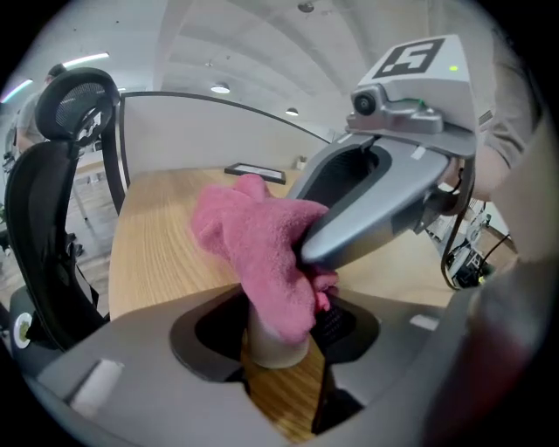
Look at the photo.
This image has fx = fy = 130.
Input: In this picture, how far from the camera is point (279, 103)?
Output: 485.3 centimeters.
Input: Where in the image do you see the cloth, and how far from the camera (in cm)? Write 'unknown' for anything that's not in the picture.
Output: (251, 244), 7.3 centimeters
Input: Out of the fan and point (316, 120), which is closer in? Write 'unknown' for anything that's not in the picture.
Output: unknown
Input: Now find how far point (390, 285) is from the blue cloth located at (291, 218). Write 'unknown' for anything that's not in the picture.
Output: unknown
